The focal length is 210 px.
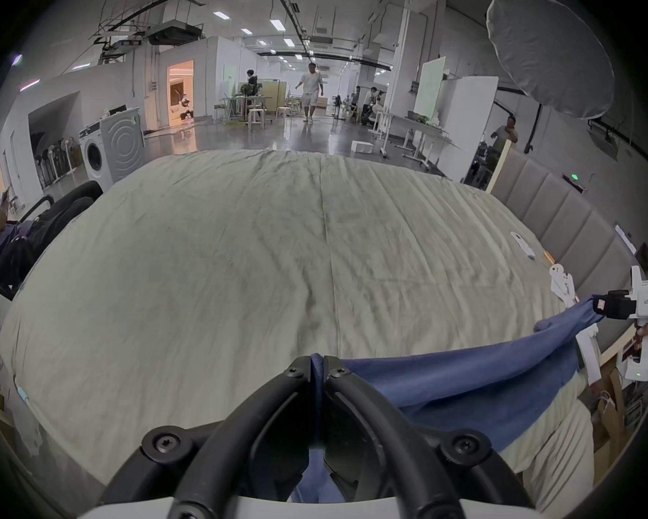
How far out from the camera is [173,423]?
0.137m

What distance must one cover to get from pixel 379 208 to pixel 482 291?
0.331 metres

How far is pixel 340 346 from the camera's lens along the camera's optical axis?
247 millimetres

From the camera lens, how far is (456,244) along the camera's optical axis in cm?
47.8

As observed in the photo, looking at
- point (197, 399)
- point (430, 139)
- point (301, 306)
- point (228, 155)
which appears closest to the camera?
point (197, 399)

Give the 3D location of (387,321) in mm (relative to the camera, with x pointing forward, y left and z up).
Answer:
(284, -91, -88)

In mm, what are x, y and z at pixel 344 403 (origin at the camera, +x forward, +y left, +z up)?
(69, -8, -56)

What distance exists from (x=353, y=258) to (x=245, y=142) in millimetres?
3546

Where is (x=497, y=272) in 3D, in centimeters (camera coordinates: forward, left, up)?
(42.7, -45.7, -2.8)

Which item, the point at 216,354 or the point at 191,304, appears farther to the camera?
the point at 191,304

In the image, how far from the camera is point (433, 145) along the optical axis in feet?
10.343

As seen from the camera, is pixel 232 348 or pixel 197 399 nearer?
pixel 197 399

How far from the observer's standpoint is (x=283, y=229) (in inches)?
16.07

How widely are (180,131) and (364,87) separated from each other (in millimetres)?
5687

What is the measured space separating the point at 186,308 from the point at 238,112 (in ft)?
21.935

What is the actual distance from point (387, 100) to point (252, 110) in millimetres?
3671

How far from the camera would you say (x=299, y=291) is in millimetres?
301

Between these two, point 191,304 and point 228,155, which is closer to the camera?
point 191,304

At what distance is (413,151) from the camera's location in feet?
12.683

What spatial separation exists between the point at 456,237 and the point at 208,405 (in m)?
0.635

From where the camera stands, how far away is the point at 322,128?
4435 mm

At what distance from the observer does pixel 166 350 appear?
0.197 m

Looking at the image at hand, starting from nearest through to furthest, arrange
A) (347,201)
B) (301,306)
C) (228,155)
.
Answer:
(301,306) < (347,201) < (228,155)
